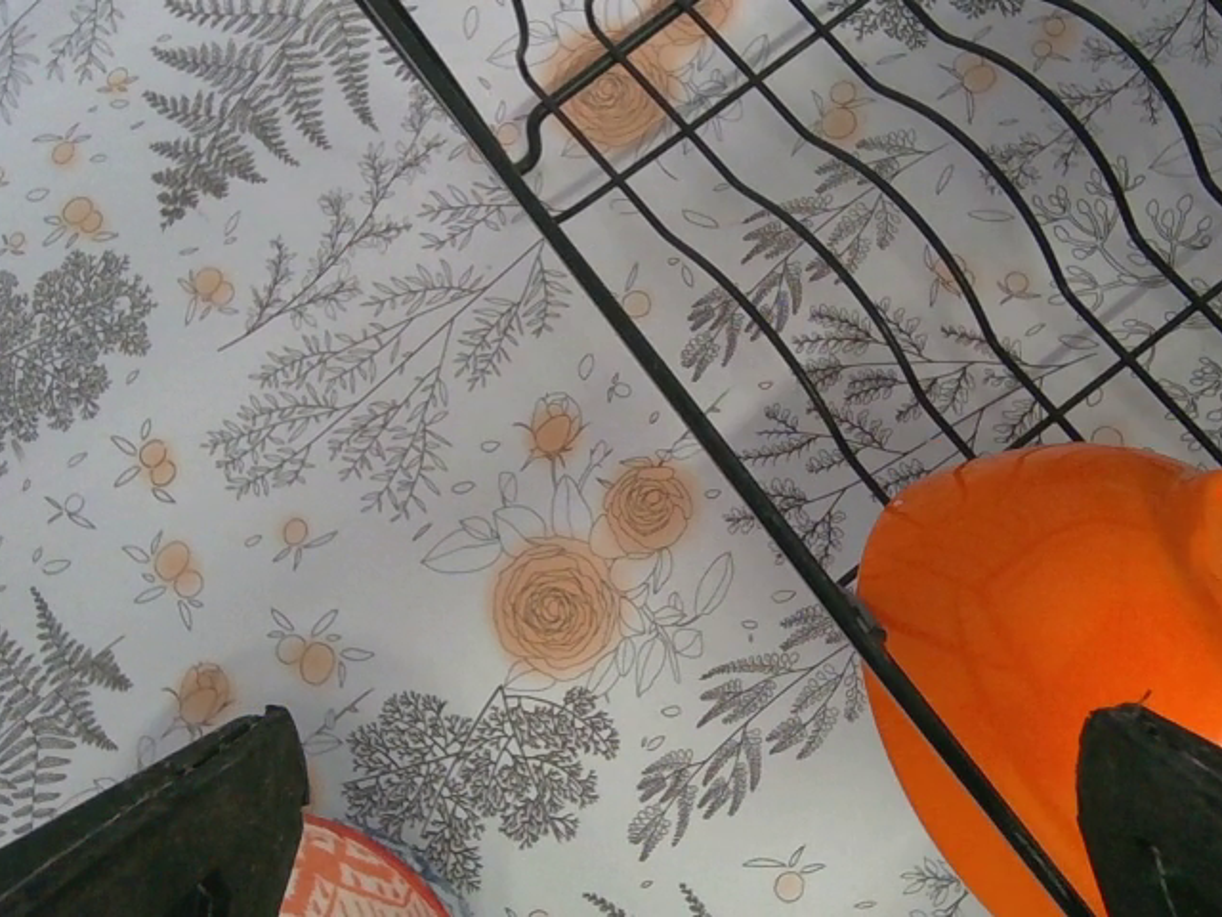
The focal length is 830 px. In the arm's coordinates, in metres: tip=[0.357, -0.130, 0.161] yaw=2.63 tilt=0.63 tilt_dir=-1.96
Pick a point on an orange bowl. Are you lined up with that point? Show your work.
Orange bowl: at (1096, 577)
Where the gripper would land if lowered straight down: (731, 667)
Gap right in the picture ≈ 0.069 m
Gap up in the picture ≈ 0.022 m
Picture right, in the arm's axes = (cos(yaw), sin(yaw)) = (cos(2.63), sin(2.63)) = (-0.872, 0.490)
Picture up, in the arm's axes = (-sin(yaw), cos(yaw)) = (-0.490, -0.872)
Move = gap right · picture right + gap up · picture up = 0.069 · (-0.872, 0.490) + 0.022 · (-0.490, -0.872) = (-0.071, 0.015) m
Target = tip + move = (0.357, -0.130) + (-0.071, 0.015) = (0.286, -0.115) m
Length of the move = √((-0.071)² + 0.015²) = 0.073 m
Lined up (within 0.02 m)? 0.073 ≥ 0.02, so no
